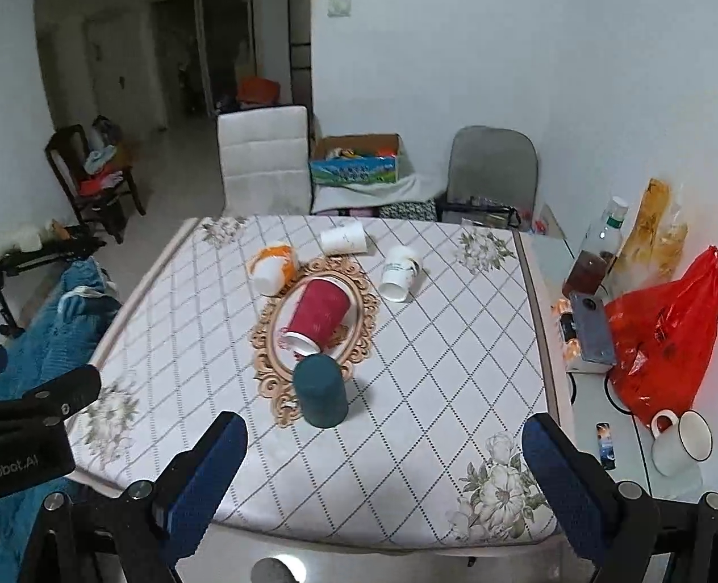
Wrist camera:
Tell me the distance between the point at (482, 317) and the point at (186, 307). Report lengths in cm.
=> I get 59.4 cm.
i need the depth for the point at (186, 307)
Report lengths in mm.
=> It's 666 mm away.
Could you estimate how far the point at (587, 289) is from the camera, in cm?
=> Around 62.4 cm.
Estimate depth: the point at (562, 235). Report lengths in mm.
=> 1115 mm or so.
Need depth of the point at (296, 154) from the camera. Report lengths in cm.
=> 140.7 cm or so.
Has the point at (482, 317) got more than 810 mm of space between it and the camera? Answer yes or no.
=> No.
